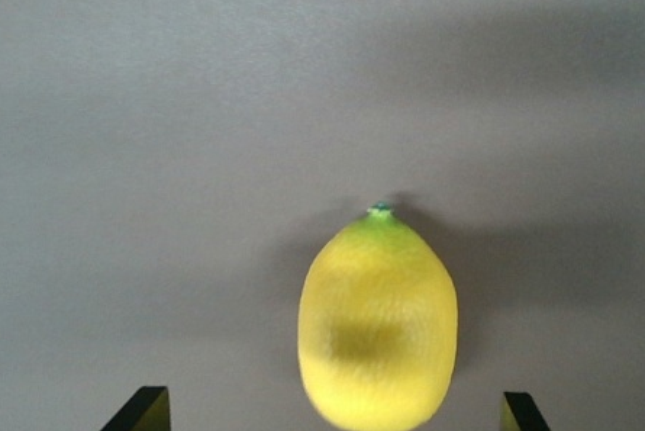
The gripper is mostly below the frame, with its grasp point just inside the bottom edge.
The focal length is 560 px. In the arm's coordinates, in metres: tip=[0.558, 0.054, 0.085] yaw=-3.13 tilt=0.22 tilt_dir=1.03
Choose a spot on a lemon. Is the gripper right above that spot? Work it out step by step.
Lemon: at (377, 305)
Where the gripper would land: (350, 364)
Offset right in the image: about 0.009 m
Offset up in the image: about 0.020 m
Image right, in the arm's axes = (cos(yaw), sin(yaw)) = (cos(-3.13), sin(-3.13)) = (-1.000, -0.012)
Image up, in the arm's axes = (-sin(yaw), cos(yaw)) = (0.012, -1.000)
Move = offset right * image right + offset up * image up = 0.009 * (-1.000, -0.012) + 0.020 * (0.012, -1.000) = (-0.009, -0.020) m
Goal = tip + move = (0.558, 0.054) + (-0.009, -0.020) = (0.549, 0.034) m
Distance to move = sqrt((-0.009)^2 + (-0.020)^2) = 0.022 m
Lined up (within 0.02 m)? 0.022 >= 0.02, so no
